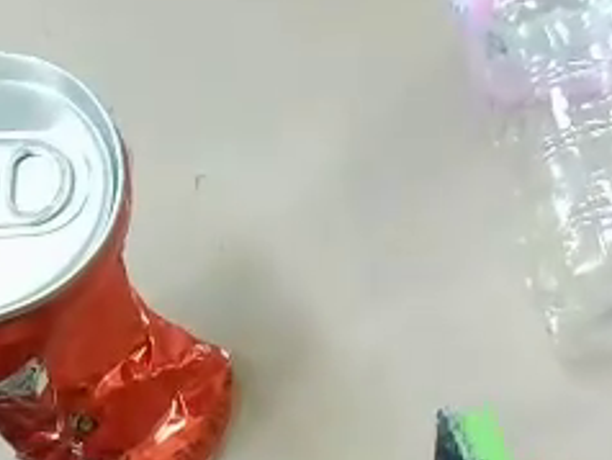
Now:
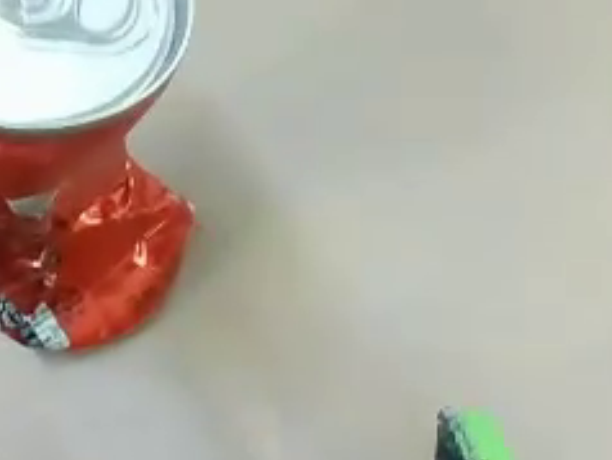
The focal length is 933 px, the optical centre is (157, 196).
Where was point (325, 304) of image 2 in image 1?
[383, 434]
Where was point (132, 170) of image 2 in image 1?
[153, 328]
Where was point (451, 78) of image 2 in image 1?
[495, 174]
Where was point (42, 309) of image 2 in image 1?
out of view
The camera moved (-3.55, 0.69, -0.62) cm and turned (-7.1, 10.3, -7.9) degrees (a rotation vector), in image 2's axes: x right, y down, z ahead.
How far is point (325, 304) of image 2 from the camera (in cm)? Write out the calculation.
In image 1: (383, 434)
Lens distortion: too large to triangulate
Depth by eye ≈ 24.0 cm
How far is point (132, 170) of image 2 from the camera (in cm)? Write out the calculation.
In image 1: (153, 328)
Lens distortion: small
Without the rotation = (153, 328) rotated by (7.1, -10.3, 7.9) degrees = (-26, 199)
Shift in x = -26 - 132 = -158 px
Pixels from centre = -26 - 157 = -183 px
Depth = (focal length × move right - pixels from centre × move ahead) / shift = (933 × (-3.55) - (-183) × (-0.62)) / (-158) = (-3312.15 - 113.46) / (-158) = -3425.61 / (-158) = 21.7 cm
